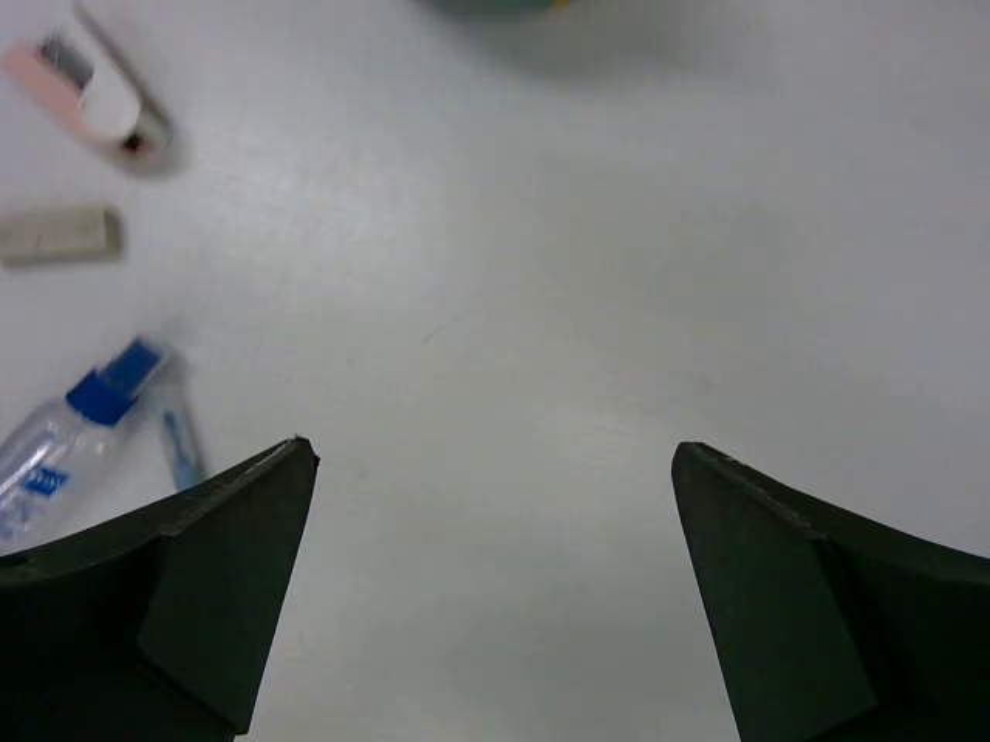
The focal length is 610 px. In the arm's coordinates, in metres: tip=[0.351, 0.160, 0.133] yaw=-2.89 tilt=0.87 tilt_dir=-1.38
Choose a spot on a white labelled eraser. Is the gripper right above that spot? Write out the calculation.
White labelled eraser: pixel (47, 235)
Going straight down, the gripper lands at: (475, 418)
Error right in the image ≈ -0.188 m
Error up in the image ≈ 0.083 m
Image right, in the arm's axes = (cos(yaw), sin(yaw)) = (cos(-2.89), sin(-2.89)) = (-0.969, -0.249)
Image up, in the arm's axes = (-sin(yaw), cos(yaw)) = (0.249, -0.969)
Move = error right × image right + error up × image up = -0.188 × (-0.969, -0.249) + 0.083 × (0.249, -0.969) = (0.203, -0.034) m
Target = tip + move = (0.351, 0.160) + (0.203, -0.034) = (0.554, 0.126) m
Length of the move = √(0.203² + (-0.034)²) = 0.206 m
Lined up (within 0.02 m)? 0.206 ≥ 0.02, so no
